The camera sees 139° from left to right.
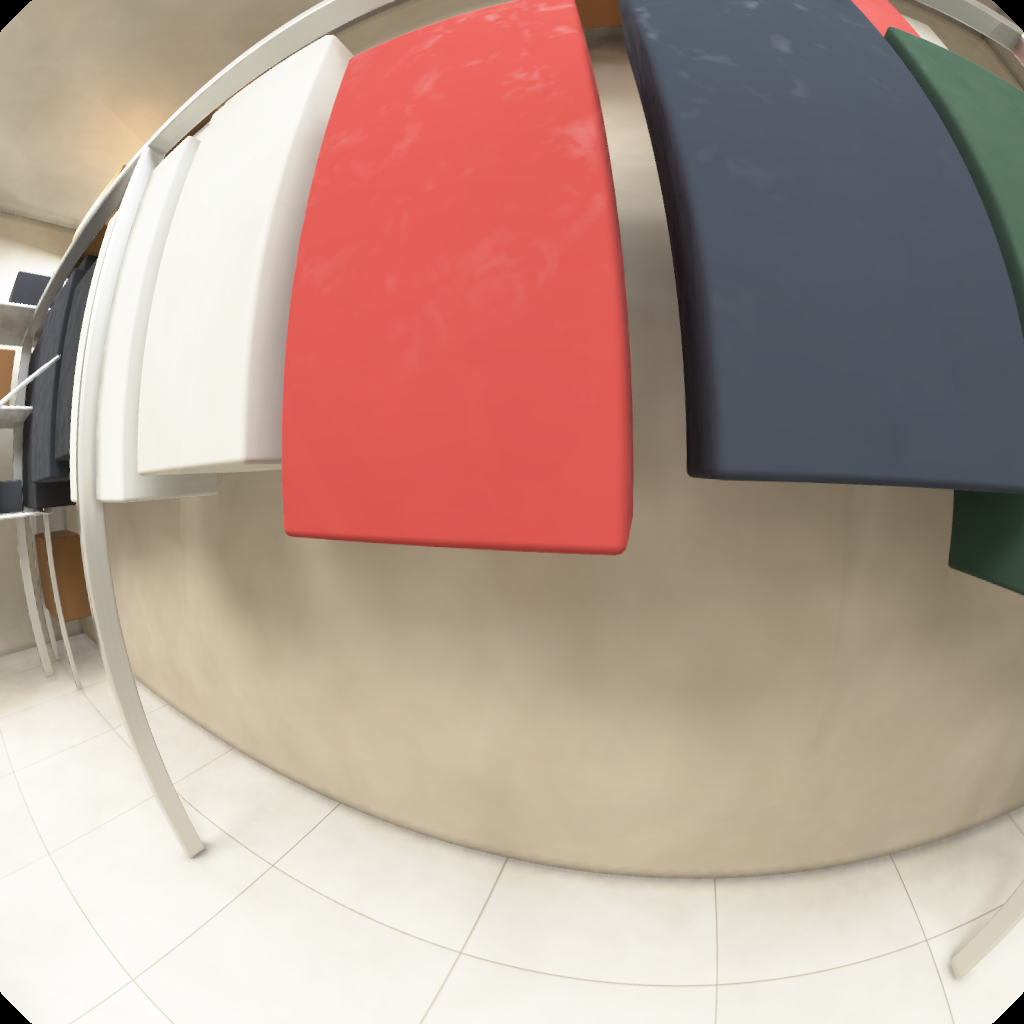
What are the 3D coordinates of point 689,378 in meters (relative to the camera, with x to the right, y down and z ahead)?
(0.177, -0.133, 0.382)

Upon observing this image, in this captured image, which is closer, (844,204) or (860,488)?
(844,204)

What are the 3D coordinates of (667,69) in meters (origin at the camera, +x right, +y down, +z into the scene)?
(0.145, -0.413, 0.219)

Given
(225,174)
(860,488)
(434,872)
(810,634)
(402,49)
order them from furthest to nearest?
1. (434,872)
2. (810,634)
3. (860,488)
4. (225,174)
5. (402,49)

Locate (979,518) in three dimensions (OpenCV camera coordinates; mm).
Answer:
(525, 7, 264)

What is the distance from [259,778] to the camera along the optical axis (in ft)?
3.167

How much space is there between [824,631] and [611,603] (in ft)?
1.255

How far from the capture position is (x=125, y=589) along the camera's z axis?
1.254 meters

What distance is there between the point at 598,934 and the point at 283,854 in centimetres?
75.8

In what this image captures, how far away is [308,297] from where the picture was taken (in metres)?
0.322

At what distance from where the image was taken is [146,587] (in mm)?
1166

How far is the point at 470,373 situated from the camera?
0.282 metres

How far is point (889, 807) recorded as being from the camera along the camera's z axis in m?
0.500

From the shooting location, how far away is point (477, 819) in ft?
2.605

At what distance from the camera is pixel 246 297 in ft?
1.148

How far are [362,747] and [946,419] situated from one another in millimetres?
1158

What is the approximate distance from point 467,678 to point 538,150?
0.796m

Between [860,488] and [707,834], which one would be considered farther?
[707,834]

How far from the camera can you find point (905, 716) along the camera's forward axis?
499mm

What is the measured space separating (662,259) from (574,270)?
1.532 ft

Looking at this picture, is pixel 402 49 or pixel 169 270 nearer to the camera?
pixel 402 49

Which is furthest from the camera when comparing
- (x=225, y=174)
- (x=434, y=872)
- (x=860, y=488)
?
(x=434, y=872)

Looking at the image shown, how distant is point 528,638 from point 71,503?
1853 mm
